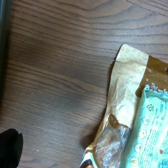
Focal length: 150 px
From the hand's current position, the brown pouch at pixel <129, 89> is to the right.
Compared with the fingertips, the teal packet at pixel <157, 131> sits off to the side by 89 millimeters right.
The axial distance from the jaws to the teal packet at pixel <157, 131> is 86 millimeters.
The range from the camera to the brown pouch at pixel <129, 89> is 211 millimeters.
